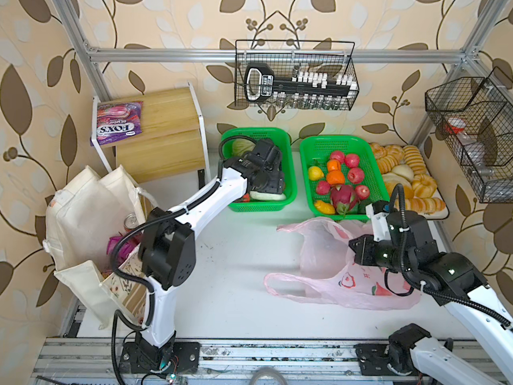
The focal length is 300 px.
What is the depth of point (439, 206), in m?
1.019
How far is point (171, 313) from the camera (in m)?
0.628
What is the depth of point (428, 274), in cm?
50.2
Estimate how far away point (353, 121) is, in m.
1.156
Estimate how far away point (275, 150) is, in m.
0.729
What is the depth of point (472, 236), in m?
0.921
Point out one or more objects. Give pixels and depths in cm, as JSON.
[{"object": "red apple", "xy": [356, 176], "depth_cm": 106.8}, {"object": "black wire side basket", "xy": [510, 152], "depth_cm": 73.8}, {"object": "orange tangerine", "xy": [335, 177], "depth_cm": 106.2}, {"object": "pink dragon fruit", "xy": [343, 197], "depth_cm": 96.7}, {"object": "yellow lemon", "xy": [315, 173], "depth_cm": 109.1}]
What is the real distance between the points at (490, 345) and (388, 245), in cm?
22.0
